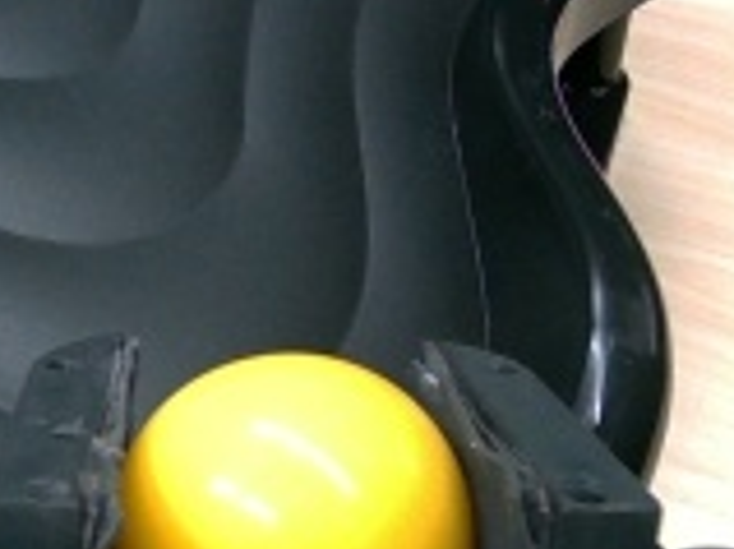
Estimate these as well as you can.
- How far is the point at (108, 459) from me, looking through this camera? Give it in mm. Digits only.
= 79
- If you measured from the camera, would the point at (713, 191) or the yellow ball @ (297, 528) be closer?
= yellow ball @ (297, 528)
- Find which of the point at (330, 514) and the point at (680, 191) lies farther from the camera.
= point at (680, 191)
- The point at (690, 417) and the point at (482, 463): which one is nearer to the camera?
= point at (482, 463)
